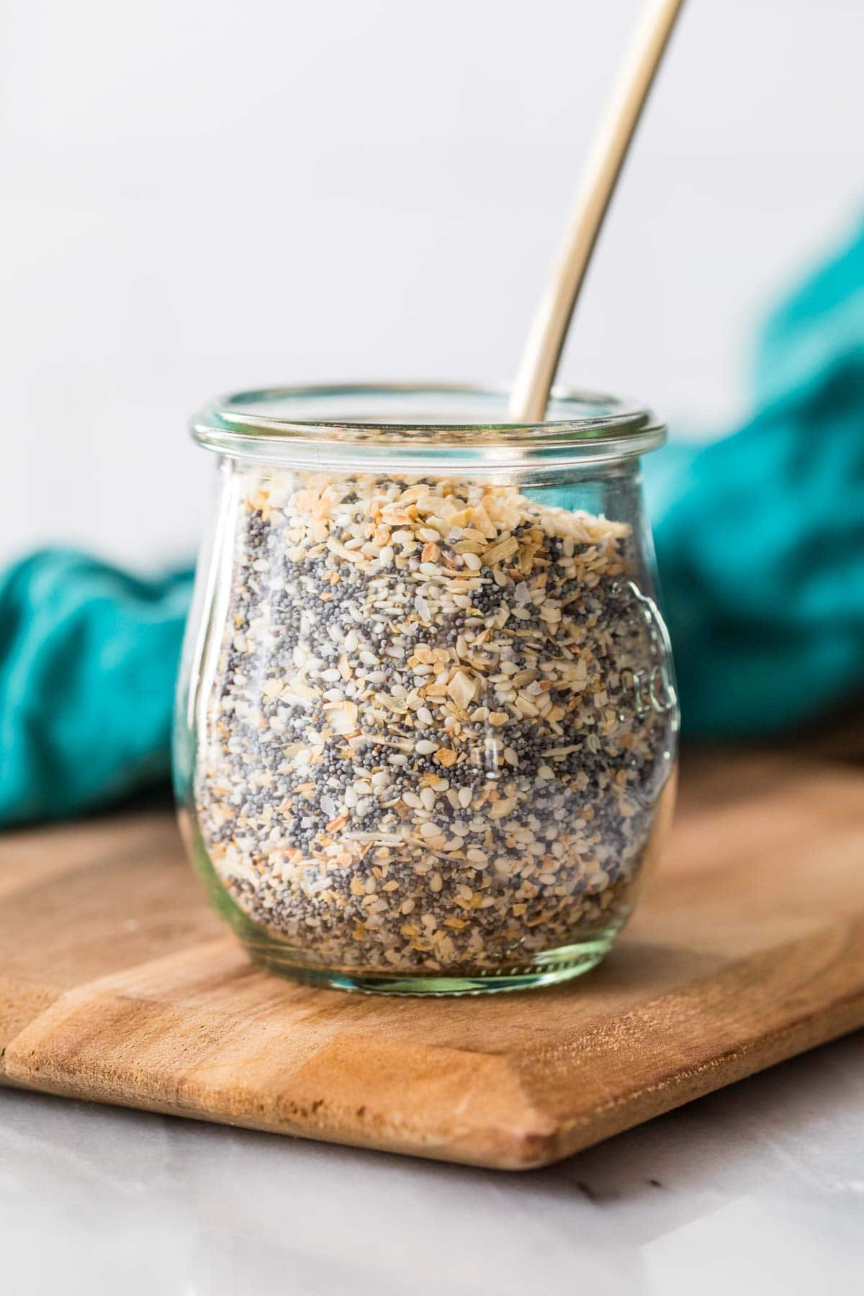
i need the depth for the glass jar
0.338 m.

i need the depth for the spot at pixel column 440, row 761
0.339 m.

i need the depth for the jar lip
0.336 m.

i need the depth for the spot at pixel column 239, row 613
0.352 m.

i need the depth for the spot at pixel column 739, row 1038
0.340 m.

i need the depth for the spot at pixel column 777, row 959
0.375 m.

Give the 3D distance separating the jar lip near column 420, row 425 and the glass jar near column 424, row 687.
0.036 m.

